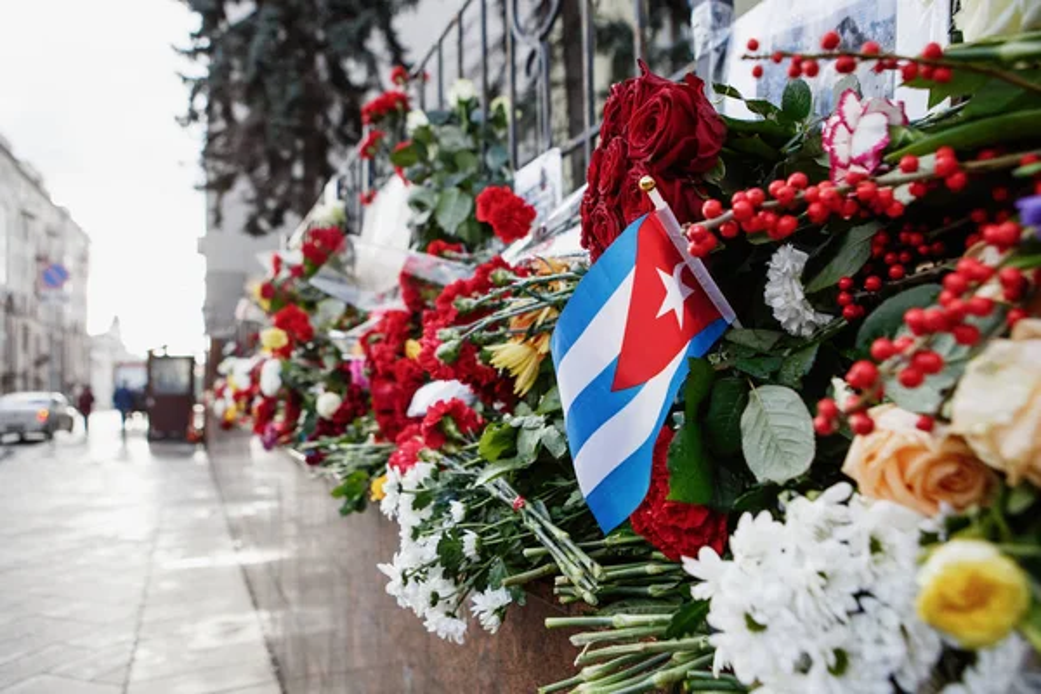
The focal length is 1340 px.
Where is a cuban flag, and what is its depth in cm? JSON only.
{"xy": [630, 354], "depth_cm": 88.4}
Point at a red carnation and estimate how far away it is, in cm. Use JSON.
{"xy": [675, 516], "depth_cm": 82.8}
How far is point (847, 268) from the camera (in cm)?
79.7
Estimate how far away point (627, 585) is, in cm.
93.7
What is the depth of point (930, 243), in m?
0.778
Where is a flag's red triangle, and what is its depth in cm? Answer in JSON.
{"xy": [660, 307], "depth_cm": 87.1}
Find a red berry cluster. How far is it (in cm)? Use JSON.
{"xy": [854, 58], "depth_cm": 69.1}
